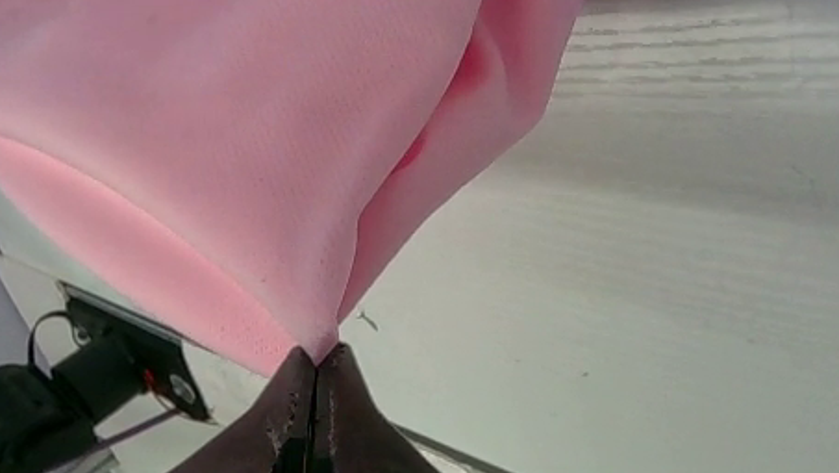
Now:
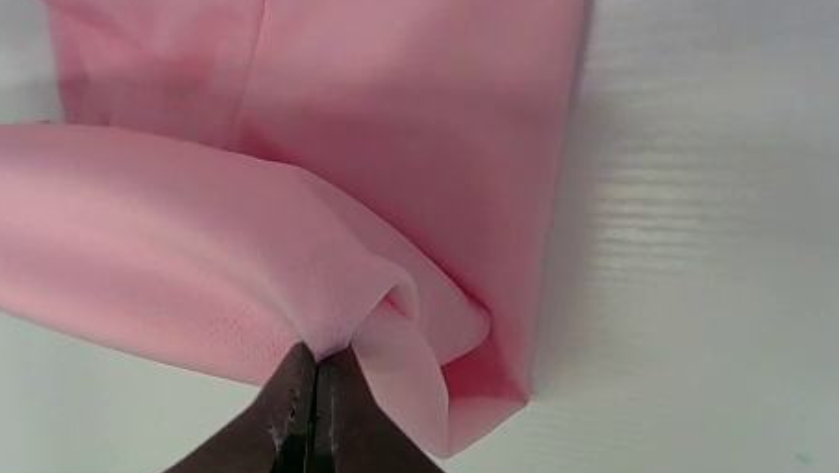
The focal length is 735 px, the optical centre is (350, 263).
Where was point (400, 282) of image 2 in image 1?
moved
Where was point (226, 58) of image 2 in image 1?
out of view
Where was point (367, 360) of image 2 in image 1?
moved
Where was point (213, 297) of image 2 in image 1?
moved
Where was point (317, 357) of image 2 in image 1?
on the gripper
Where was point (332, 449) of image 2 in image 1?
on the gripper
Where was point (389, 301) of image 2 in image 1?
moved
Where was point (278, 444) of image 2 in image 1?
on the gripper
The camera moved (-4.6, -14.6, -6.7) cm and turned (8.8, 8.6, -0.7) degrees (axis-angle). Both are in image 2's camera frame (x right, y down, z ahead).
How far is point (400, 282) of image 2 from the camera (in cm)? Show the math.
Same point in image 1: it moved, so can't triangulate
Depth ≈ 15.0 cm
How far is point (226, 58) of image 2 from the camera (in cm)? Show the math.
Same point in image 1: out of view, so can't triangulate
Depth ≈ 26.2 cm
